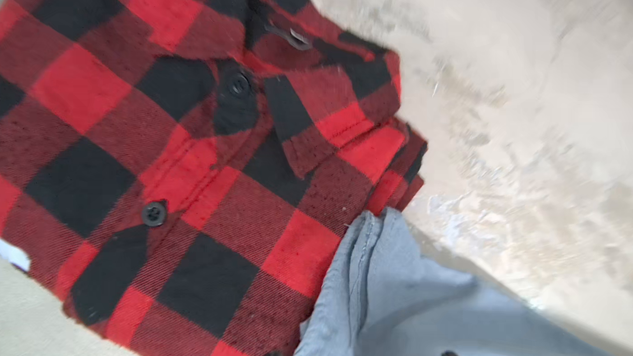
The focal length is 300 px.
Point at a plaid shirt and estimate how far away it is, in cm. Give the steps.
Position in the image: (143, 84)
Endpoints: (6, 0), (329, 263)
Size in pixels = √((329 - 6)² + (263 - 0)²) = 417 px
Real size ≈ 24.2 cm
Distance = focal length · real size / size in pixels = 300 · 24.2 / 417 = 17.4 cm
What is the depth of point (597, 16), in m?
0.312
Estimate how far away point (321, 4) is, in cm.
25.7
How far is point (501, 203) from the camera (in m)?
0.244
